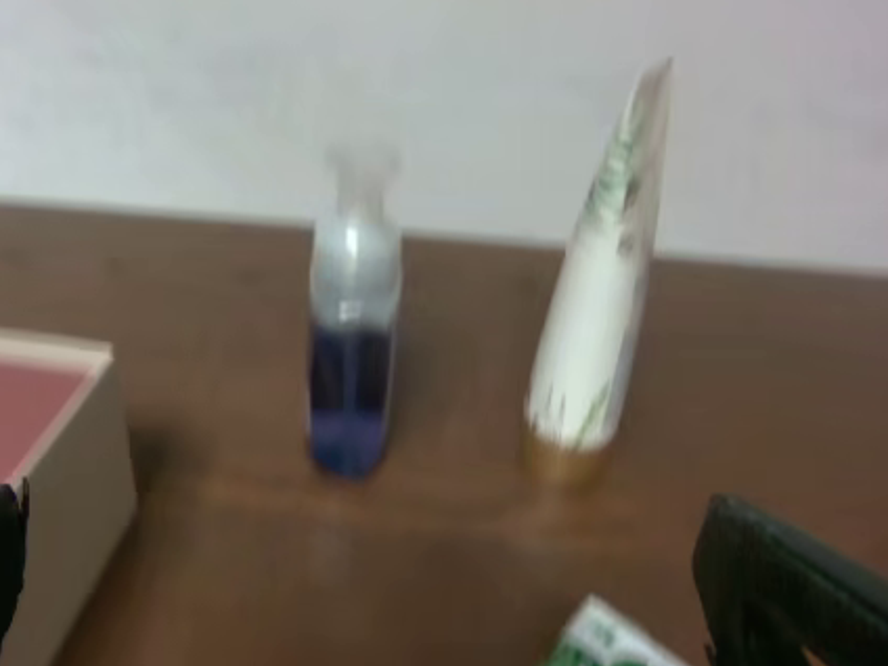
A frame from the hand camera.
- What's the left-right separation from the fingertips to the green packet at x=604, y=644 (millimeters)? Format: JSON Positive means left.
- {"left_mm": -90}
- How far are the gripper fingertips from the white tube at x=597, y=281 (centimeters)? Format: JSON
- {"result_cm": 23.9}
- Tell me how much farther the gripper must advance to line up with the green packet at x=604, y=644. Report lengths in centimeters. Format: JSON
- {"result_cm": 10.2}
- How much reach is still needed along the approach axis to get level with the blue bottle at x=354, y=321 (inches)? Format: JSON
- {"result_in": 8.2}
